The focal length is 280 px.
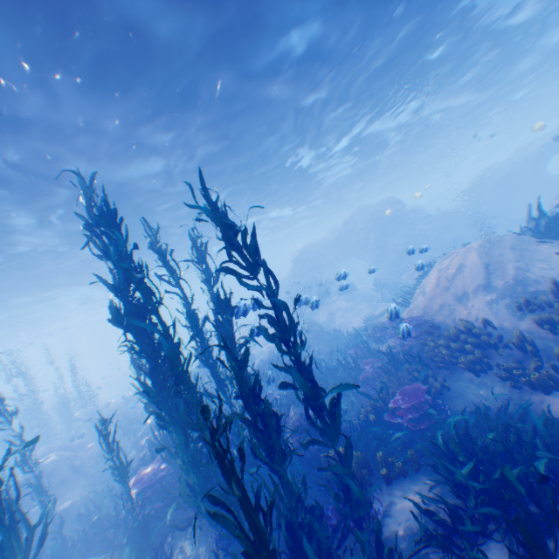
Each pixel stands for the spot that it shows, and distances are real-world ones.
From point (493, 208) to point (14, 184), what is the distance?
37.5 m

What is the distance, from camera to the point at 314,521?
4.73 metres

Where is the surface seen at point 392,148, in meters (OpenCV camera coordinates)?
(10.22, -11.88, 25.27)

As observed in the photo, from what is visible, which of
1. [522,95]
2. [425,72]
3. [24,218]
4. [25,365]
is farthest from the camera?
[522,95]

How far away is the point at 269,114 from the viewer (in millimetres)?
13133

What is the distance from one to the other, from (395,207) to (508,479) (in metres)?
28.6

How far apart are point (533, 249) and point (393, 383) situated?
6438mm

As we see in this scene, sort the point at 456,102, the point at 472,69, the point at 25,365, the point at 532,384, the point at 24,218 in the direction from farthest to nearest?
the point at 25,365, the point at 456,102, the point at 472,69, the point at 24,218, the point at 532,384

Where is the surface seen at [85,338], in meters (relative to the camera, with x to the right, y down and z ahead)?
(-50.67, 15.37, 72.88)

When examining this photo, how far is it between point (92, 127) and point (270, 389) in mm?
14213

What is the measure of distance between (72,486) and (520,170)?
4216 centimetres

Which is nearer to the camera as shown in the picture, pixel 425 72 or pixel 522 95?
pixel 425 72

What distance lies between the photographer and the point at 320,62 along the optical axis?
11188mm

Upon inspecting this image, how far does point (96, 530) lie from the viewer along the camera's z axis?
7961mm

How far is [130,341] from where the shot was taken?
19.9ft

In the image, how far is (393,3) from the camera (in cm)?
984

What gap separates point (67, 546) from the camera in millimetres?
8273

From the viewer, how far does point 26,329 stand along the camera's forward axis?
35.6 meters

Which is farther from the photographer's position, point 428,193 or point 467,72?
point 428,193

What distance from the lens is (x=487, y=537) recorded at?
419cm

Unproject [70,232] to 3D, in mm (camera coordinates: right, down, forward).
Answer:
(-12127, -2709, 16203)

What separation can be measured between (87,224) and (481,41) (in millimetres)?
20211

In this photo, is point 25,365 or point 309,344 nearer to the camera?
point 309,344
